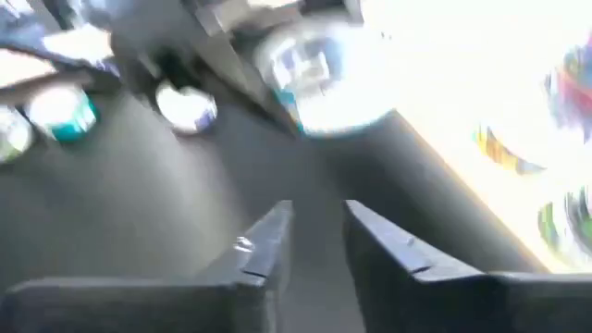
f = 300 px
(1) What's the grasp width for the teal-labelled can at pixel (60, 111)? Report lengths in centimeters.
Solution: 9.4cm
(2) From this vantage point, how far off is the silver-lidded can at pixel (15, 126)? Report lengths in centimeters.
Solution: 45.8cm
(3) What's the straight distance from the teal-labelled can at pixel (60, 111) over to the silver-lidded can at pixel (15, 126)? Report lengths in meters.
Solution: 0.073m
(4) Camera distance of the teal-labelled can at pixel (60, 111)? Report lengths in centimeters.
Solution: 45.8cm
